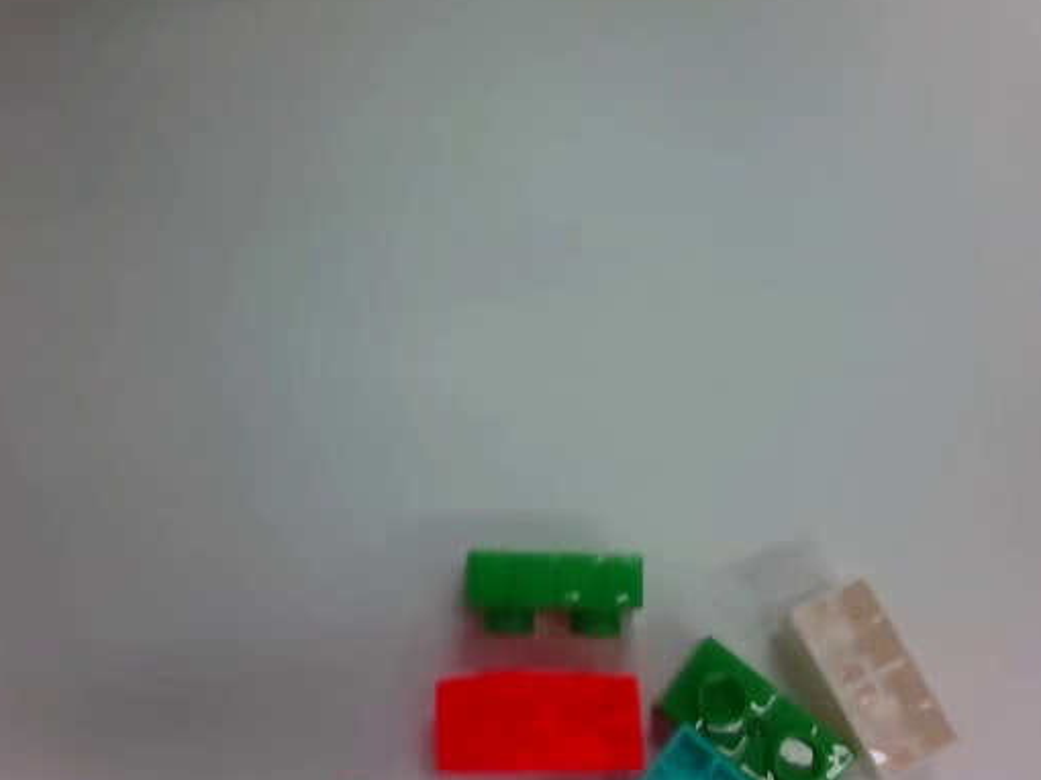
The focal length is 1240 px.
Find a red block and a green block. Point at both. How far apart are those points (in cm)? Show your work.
Red block: at (537, 723), depth ≈ 21.0 cm
Green block: at (554, 593), depth ≈ 21.8 cm
Offset across the image ≈ 2.1 cm
Depth offset = 21.8 - 21.0 = 0.8 cm
Total distance = √(offset across the image² + depth offset²) = √(2.1² + 0.8²) = 2.2 cm
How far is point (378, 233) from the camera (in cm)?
25.7
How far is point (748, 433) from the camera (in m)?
0.242
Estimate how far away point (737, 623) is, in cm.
23.1
